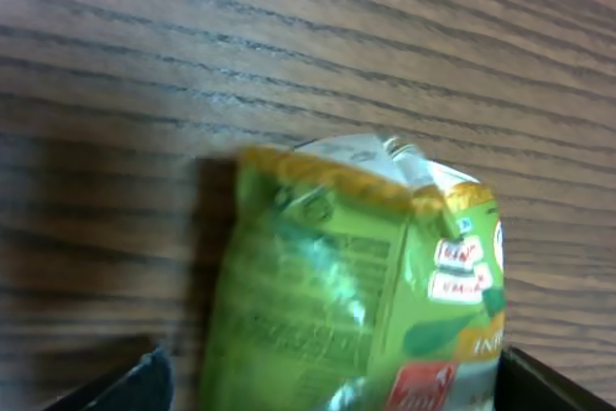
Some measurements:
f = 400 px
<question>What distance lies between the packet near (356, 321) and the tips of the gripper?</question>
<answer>0.026 meters</answer>
